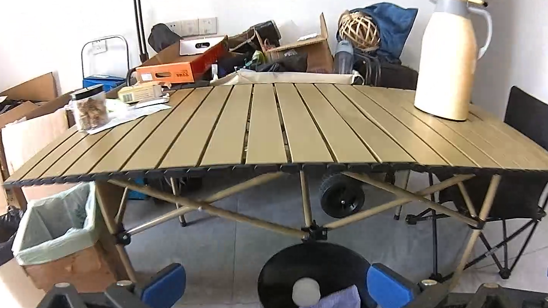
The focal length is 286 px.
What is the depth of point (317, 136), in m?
0.447
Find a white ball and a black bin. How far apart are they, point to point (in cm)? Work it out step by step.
White ball: pixel (305, 292), depth ≈ 59.8 cm
Black bin: pixel (275, 277), depth ≈ 55.8 cm
Gap in the image plane ≈ 8.2 cm
Depth gap = 59.8 - 55.8 = 4.0 cm
Total distance = √(gap in the image plane² + depth gap²) = √(8.2² + 4.0²) = 9.1 cm
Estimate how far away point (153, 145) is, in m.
0.432
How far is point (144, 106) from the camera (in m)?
0.660
